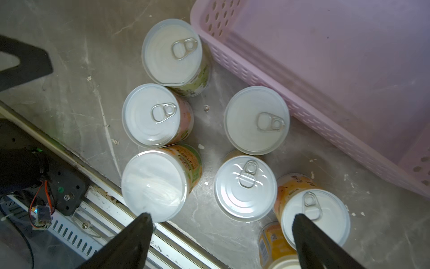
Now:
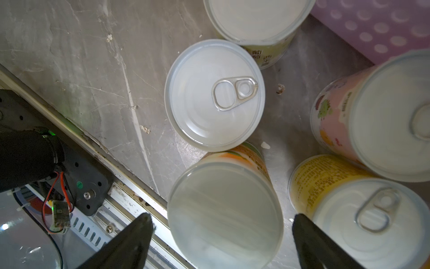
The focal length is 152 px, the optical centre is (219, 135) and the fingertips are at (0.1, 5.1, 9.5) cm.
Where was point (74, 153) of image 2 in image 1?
[58, 165]
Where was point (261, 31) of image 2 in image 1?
[176, 77]
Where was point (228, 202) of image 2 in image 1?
[156, 174]
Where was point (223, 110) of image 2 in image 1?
[159, 122]
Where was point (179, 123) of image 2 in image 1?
[133, 134]
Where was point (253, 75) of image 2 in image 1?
[173, 101]
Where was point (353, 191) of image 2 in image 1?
[234, 164]
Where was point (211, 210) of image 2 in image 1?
[147, 179]
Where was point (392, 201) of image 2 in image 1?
[254, 167]
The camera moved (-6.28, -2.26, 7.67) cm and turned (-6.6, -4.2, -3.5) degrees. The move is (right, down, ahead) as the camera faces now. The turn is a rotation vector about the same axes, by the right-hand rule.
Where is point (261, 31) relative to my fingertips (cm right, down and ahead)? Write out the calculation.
Match in image 1: (176, 77)
Lens distortion: small
Without the rotation = (176, 77) rotated by (6.6, 4.2, 3.5) degrees = (190, 55)
Disparity in x = 190 - 261 = -71 px
Pixels from centre = 190 - 219 = -29 px
Depth = (focal length × move right - pixels from centre × move ahead) / disparity = (152 × (-6.28) - (-29) × 7.67) / (-71) = (-954.56 - (-222.43)) / (-71) = -732.13 / (-71) = 10.3 cm
Right of the camera ≈ 2.9 cm
Down from the camera ≈ -6.6 cm
From the fingertips = (right, down, depth) - fingertips = (2.9, -6.6, 10.3) - (0.1, 5.1, 9.5) = (2.8, -11.7, 0.8) cm
Is that point where the fingertips would close? no
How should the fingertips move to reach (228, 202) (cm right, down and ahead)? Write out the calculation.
Match in image 1: (156, 174)
Lens distortion: small
Without the rotation = (156, 174) rotated by (6.6, 4.2, 3.5) degrees = (168, 152)
Disparity in x = 168 - 228 = -60 px
Pixels from centre = 168 - 219 = -51 px
Depth = (focal length × move right - pixels from centre × move ahead) / disparity = (152 × (-6.28) - (-51) × 7.67) / (-60) = (-954.56 - (-391.17)) / (-60) = -563.39 / (-60) = 9.4 cm
Right of the camera ≈ 0.6 cm
Down from the camera ≈ 3.9 cm
From the fingertips = (right, down, depth) - fingertips = (0.6, 3.9, 9.4) - (0.1, 5.1, 9.5) = (0.5, -1.2, -0.1) cm
Is that point where the fingertips would close? maybe
